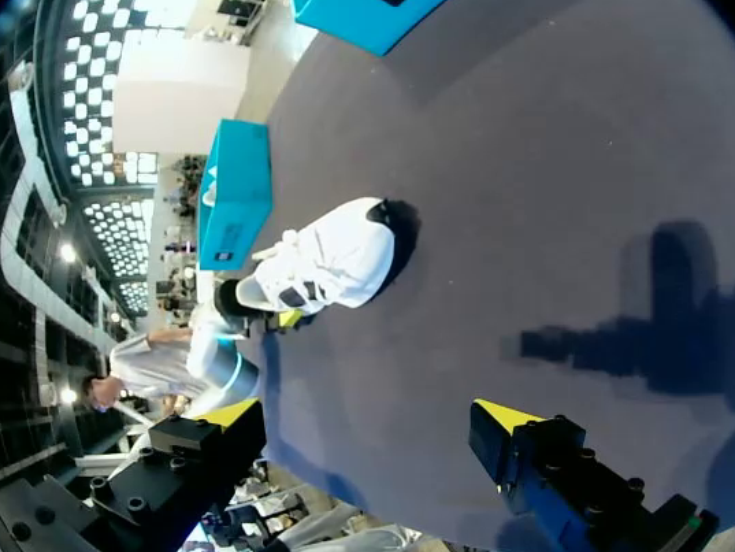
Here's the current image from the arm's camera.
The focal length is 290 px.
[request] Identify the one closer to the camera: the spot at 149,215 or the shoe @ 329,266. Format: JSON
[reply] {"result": "shoe @ 329,266"}
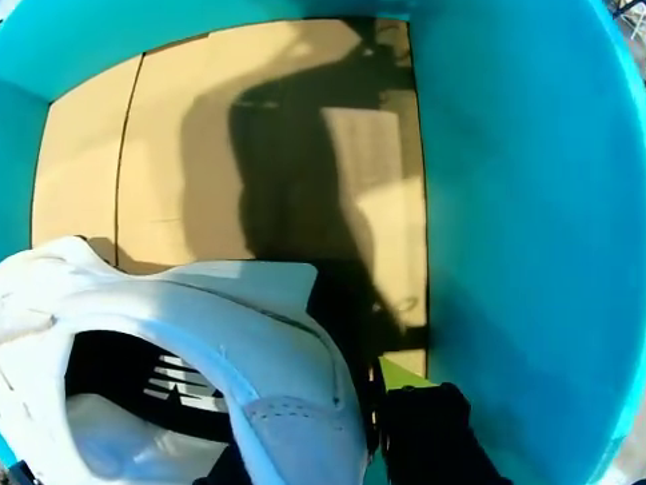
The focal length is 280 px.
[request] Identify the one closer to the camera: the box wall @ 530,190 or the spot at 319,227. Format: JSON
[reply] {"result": "box wall @ 530,190"}
